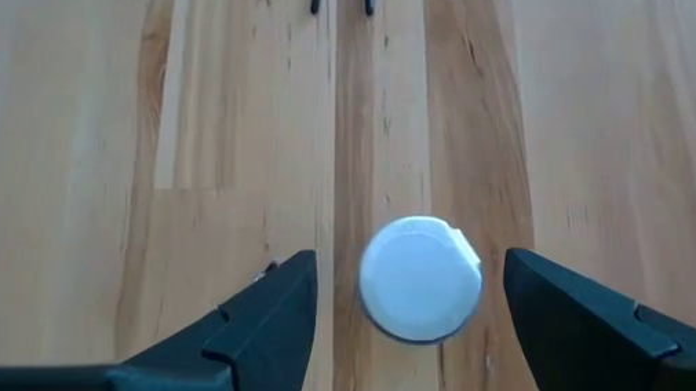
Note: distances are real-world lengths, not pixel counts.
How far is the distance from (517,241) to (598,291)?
11.7 centimetres

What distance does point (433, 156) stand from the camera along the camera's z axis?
20.4 centimetres

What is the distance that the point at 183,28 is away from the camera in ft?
0.776

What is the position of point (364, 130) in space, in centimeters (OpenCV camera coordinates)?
(0.8, -3.1, 21.1)

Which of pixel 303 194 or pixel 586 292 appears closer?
pixel 586 292

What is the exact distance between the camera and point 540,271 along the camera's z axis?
8.6 centimetres

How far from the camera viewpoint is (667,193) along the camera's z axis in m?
0.186

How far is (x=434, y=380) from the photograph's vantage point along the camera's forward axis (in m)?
0.182

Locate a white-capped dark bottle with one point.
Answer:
(422, 280)

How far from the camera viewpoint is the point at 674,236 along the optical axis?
0.596 feet

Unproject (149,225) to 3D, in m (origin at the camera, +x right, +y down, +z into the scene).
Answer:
(-0.092, 0.014, 0.214)

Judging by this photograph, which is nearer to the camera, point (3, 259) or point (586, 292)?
point (586, 292)

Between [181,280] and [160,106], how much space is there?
87 millimetres

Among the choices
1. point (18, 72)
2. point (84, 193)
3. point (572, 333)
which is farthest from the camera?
point (18, 72)

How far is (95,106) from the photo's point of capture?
23.2 cm

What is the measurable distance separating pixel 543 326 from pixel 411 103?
14.5cm

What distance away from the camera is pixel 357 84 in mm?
216
